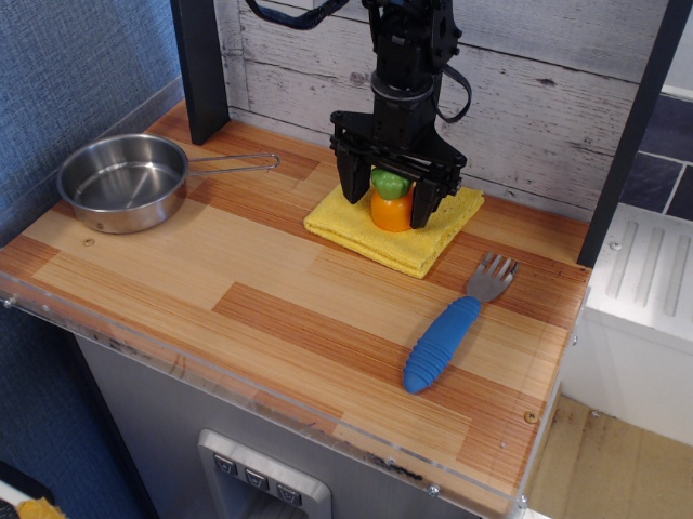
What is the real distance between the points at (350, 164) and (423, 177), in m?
0.056
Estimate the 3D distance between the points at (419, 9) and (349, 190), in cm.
17.2
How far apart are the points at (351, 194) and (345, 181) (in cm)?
1.3
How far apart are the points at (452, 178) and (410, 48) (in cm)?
10.0
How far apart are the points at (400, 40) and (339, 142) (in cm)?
10.2
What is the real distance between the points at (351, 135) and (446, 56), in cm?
9.4
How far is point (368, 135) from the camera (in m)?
0.454
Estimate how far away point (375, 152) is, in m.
0.469
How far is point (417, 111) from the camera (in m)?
0.425
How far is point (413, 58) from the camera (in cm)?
39.0
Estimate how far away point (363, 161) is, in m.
0.494
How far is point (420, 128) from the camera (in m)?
0.445
